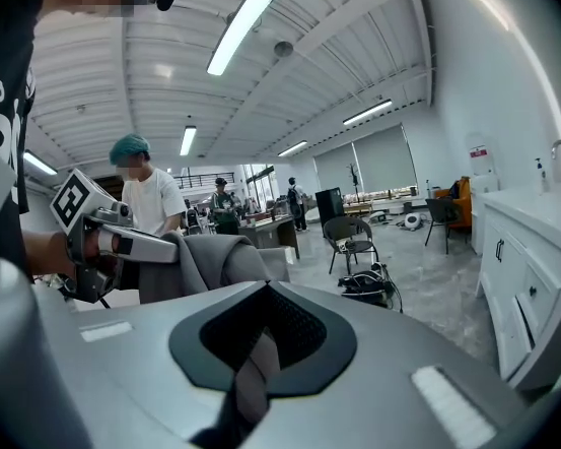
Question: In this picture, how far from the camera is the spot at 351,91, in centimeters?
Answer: 205.8

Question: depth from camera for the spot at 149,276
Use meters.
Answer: 0.147

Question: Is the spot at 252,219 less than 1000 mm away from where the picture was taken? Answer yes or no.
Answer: No.

